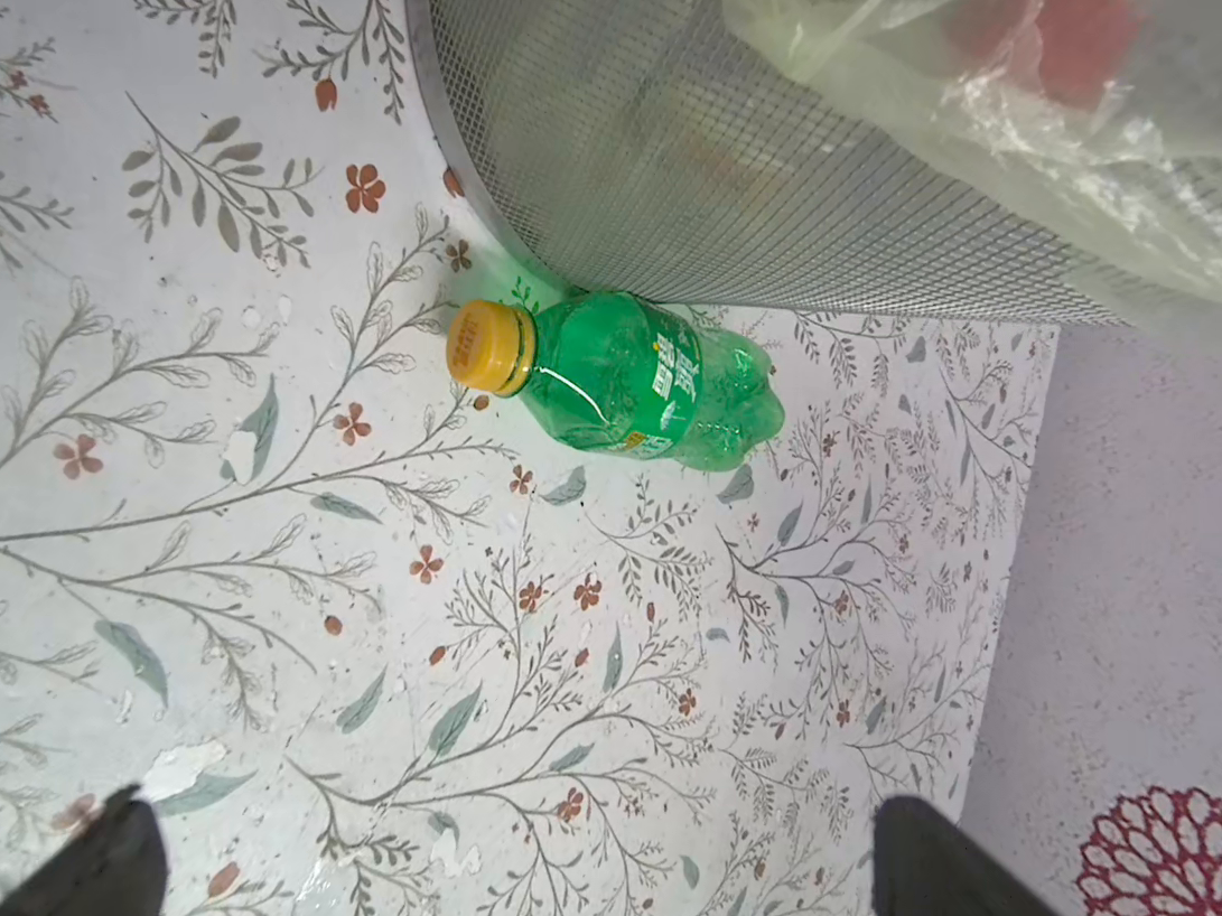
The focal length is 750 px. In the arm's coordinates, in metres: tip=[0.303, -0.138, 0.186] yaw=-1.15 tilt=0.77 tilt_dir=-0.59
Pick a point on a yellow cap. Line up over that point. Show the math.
Yellow cap: at (490, 335)
Spot straight below the gripper: (170, 540)
Error right in the picture ≈ 0.094 m
Error up in the picture ≈ 0.060 m
Picture right, in the arm's axes = (cos(yaw), sin(yaw)) = (cos(-1.15), sin(-1.15)) = (0.408, -0.913)
Picture up, in the arm's axes = (-sin(yaw), cos(yaw)) = (0.913, 0.408)
Move = error right × picture right + error up × picture up = 0.094 × (0.408, -0.913) + 0.060 × (0.913, 0.408) = (0.093, -0.061) m
New position = tip + move = (0.303, -0.138) + (0.093, -0.061) = (0.396, -0.199) m
Length of the move = √(0.093² + (-0.061)²) = 0.111 m
Already lined up (within 0.02 m)? 0.111 ≥ 0.02, so no
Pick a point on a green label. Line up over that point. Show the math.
Green label: at (669, 404)
Spot straight below the gripper: (170, 540)
Error right in the picture ≈ 0.165 m
Error up in the picture ≈ 0.035 m
Picture right, in the arm's axes = (cos(yaw), sin(yaw)) = (cos(-1.15), sin(-1.15)) = (0.408, -0.913)
Picture up, in the arm's axes = (-sin(yaw), cos(yaw)) = (0.913, 0.408)
Move = error right × picture right + error up × picture up = 0.165 × (0.408, -0.913) + 0.035 × (0.913, 0.408) = (0.099, -0.136) m
New position = tip + move = (0.303, -0.138) + (0.099, -0.136) = (0.402, -0.274) m
Length of the move = √(0.099² + (-0.136)²) = 0.168 m
Already lined up (within 0.02 m)? 0.168 ≥ 0.02, so no
